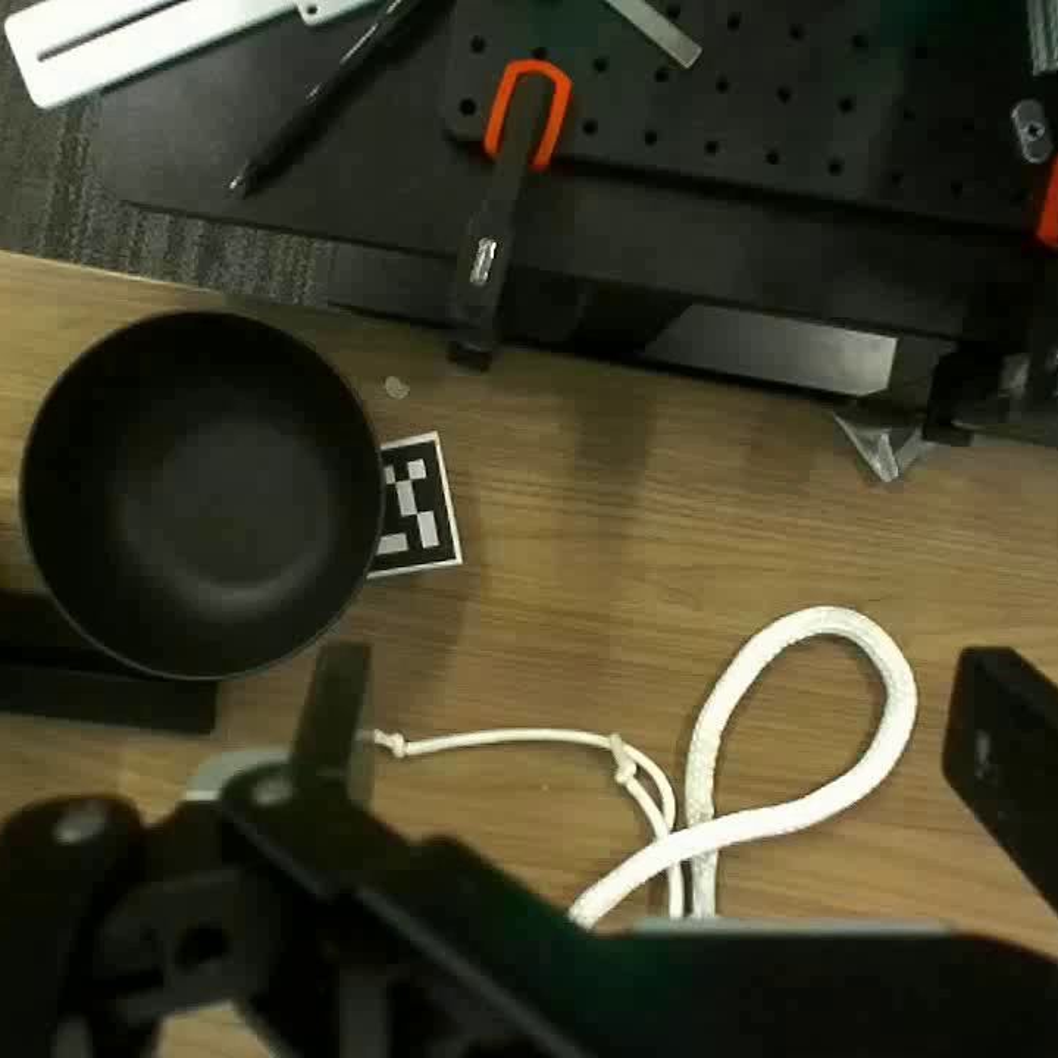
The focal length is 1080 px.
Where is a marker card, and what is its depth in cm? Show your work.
Pixel: (415, 506)
Edge pixels: (392, 441), (418, 570)
Apparent size = √((418 − 392)² + (570 − 441)²) = 132 px
Physical size ≈ 6.8 cm
Distance = focal length × physical size / apparent size = 1080 × 6.8 / 132 = 55.6 cm
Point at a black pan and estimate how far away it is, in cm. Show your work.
Pixel: (206, 492)
Edge pixels: (200, 310), (200, 679)
Apparent size = 679 − 310 = 369 px
Physical size ≈ 17.8 cm
Distance = focal length × physical size / apparent size = 1080 × 17.8 / 369 = 52.1 cm
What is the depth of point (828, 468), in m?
0.552
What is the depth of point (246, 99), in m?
0.487
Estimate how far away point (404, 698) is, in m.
0.573
